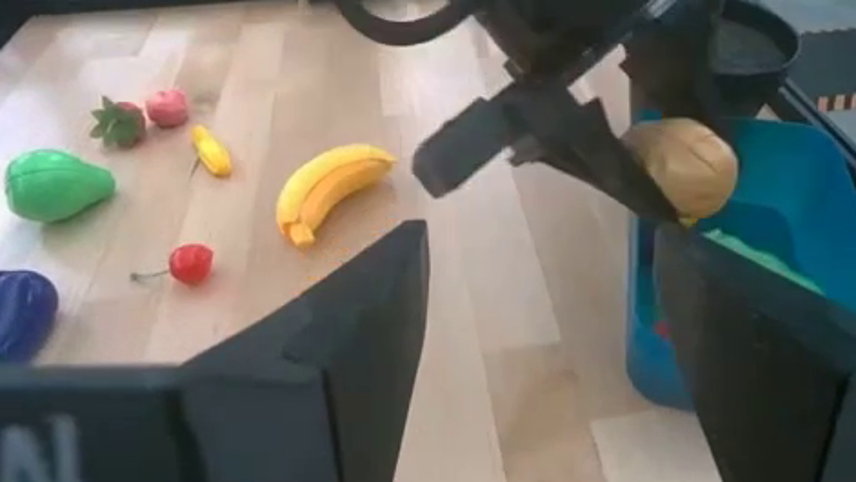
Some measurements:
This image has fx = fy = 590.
Determine which of the green vegetable near (57, 184) and the purple eggplant near (17, 297) is closer to the gripper's fingertips and name it. Answer in JSON.
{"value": "purple eggplant"}
As pictured, is the shallow teal-blue plastic container near (791, 213) to the right or the left of the gripper fingers? Answer in JSON.
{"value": "right"}
Up or down in the image: which way must the purple eggplant near (17, 297) move to reach the shallow teal-blue plastic container near (791, 213)? Answer in JSON.
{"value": "up"}
Would the gripper's fingertips stop short of the shallow teal-blue plastic container near (791, 213) on a forward move of 10 cm? Answer in JSON.
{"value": true}
